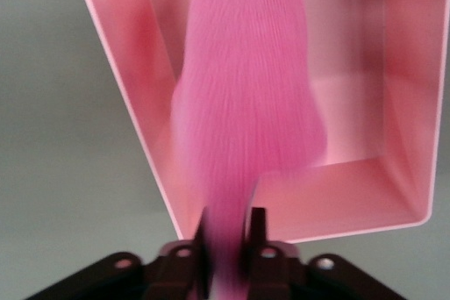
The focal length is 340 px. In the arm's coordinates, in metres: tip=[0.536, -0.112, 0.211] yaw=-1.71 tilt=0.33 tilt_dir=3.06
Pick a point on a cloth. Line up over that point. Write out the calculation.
Cloth: pixel (245, 95)
Going straight down, the gripper lands at: (237, 228)
Offset right in the picture: about 0.005 m
Offset up in the picture: about 0.056 m
Picture right, in the arm's axes = (cos(yaw), sin(yaw)) = (cos(-1.71), sin(-1.71)) = (-0.139, -0.990)
Picture up, in the arm's axes = (-sin(yaw), cos(yaw)) = (0.990, -0.139)
Move = offset right * picture right + offset up * picture up = 0.005 * (-0.139, -0.990) + 0.056 * (0.990, -0.139) = (0.055, -0.013) m
New position = tip + move = (0.536, -0.112) + (0.055, -0.013) = (0.591, -0.125) m
Length of the move = sqrt(0.055^2 + (-0.013)^2) = 0.057 m
Lined up already (within 0.02 m)? 0.057 >= 0.02, so no
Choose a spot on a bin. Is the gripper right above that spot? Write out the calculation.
Bin: pixel (421, 67)
Going straight down, the gripper lands at: (237, 228)
Offset right in the picture: about 0.150 m
Offset up in the picture: about 0.030 m
Picture right, in the arm's axes = (cos(yaw), sin(yaw)) = (cos(-1.71), sin(-1.71)) = (-0.139, -0.990)
Picture up, in the arm's axes = (-sin(yaw), cos(yaw)) = (0.990, -0.139)
Move = offset right * picture right + offset up * picture up = 0.150 * (-0.139, -0.990) + 0.030 * (0.990, -0.139) = (0.009, -0.153) m
New position = tip + move = (0.536, -0.112) + (0.009, -0.153) = (0.545, -0.265) m
Length of the move = sqrt(0.009^2 + (-0.153)^2) = 0.153 m
Lined up (within 0.02 m)? 0.153 >= 0.02, so no
